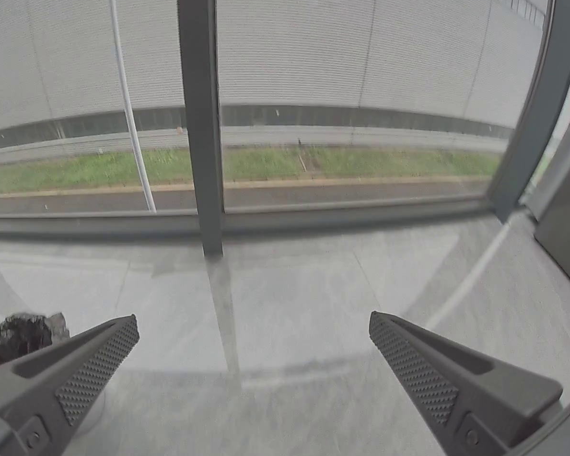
camera depth of the point at (256, 224) ... 0.845 meters
d(the point at (260, 271), the point at (133, 356)) ... 0.429 meters
the point at (35, 148) depth (from camera) ... 0.536 meters
the point at (260, 271) distance from lens ... 0.765 meters
measured depth of the point at (133, 356) ... 0.523 meters
